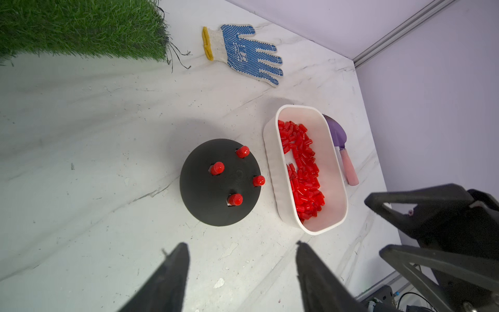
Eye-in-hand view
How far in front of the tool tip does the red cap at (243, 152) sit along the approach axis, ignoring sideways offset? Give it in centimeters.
13.2
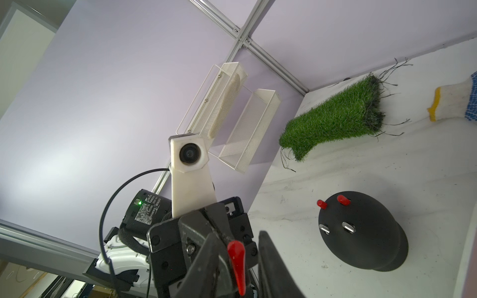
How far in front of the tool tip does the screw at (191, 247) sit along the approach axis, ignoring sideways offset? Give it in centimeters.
3.0
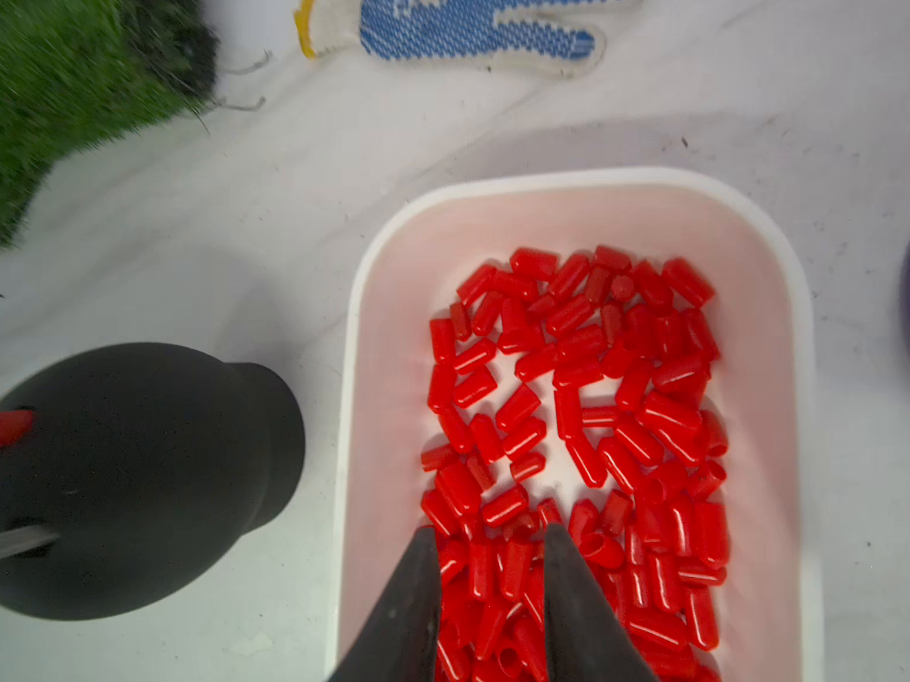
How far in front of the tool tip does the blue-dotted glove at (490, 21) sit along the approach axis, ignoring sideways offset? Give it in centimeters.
21.3
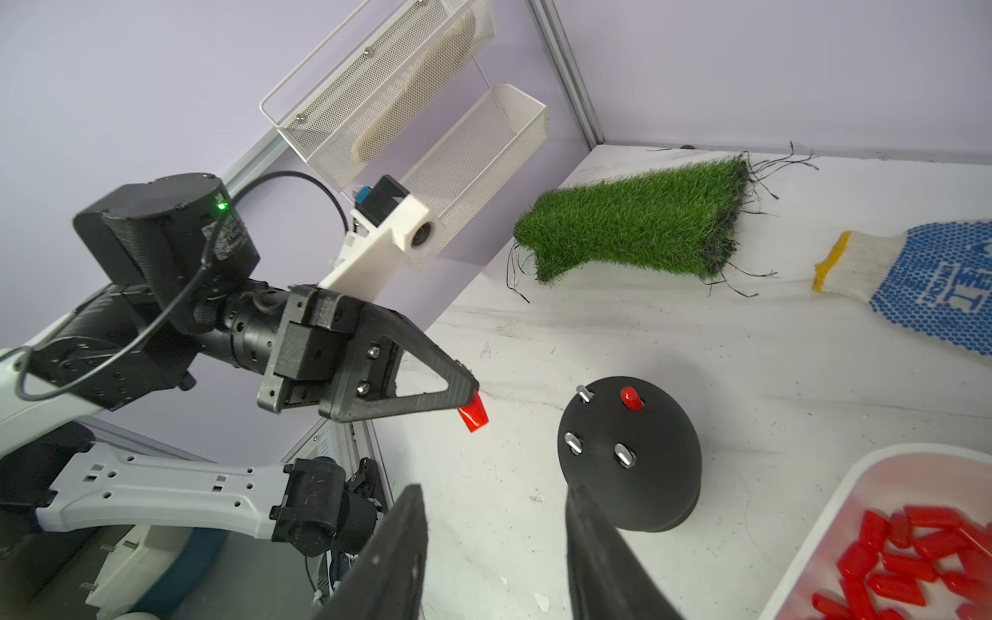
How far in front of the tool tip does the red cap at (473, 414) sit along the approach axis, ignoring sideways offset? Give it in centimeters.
9.4
